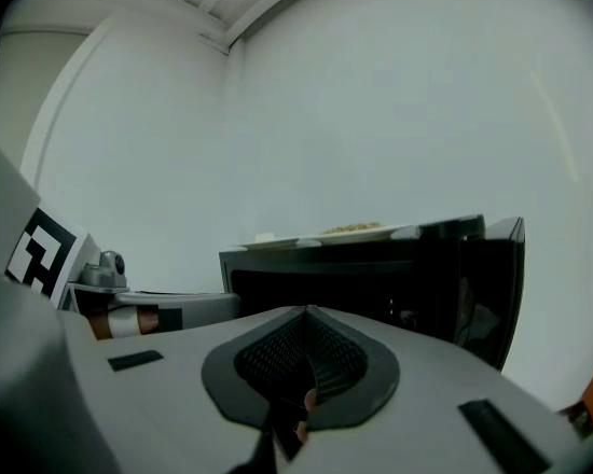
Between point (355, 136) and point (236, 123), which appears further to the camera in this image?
point (236, 123)

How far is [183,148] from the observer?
0.67 meters

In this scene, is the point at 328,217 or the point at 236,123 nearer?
the point at 328,217

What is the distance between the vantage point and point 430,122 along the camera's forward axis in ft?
1.04

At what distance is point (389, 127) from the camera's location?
1.279ft

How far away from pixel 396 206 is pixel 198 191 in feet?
2.85

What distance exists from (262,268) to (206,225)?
69.6 cm

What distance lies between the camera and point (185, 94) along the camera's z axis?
63.8cm

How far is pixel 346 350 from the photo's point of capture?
0.07 metres

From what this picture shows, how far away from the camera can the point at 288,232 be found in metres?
0.65

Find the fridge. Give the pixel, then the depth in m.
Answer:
(338, 273), 0.164 m

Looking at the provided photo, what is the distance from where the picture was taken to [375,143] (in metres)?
0.42

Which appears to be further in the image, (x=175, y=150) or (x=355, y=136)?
(x=175, y=150)

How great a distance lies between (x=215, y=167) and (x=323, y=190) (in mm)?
654

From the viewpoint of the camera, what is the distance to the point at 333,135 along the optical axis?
499mm

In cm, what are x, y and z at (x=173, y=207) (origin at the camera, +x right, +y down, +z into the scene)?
(-57.3, -12.9, 65.2)

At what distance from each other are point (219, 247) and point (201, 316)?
0.79 meters

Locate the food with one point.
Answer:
[355,227]

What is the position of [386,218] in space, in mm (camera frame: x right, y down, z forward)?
(266, -54, 438)
